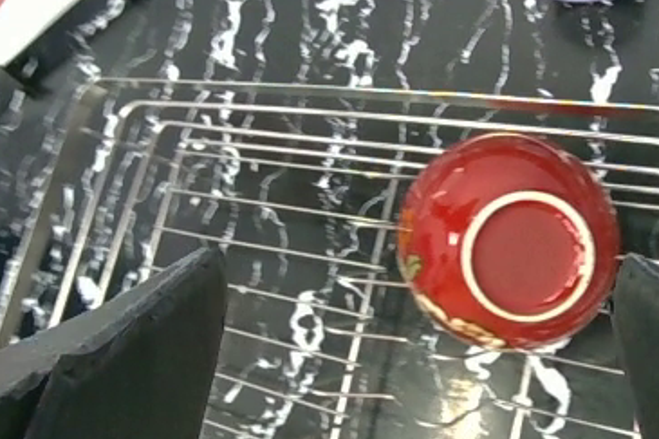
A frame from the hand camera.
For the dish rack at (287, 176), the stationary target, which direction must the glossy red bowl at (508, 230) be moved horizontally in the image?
left
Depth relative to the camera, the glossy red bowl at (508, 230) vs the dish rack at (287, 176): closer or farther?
closer
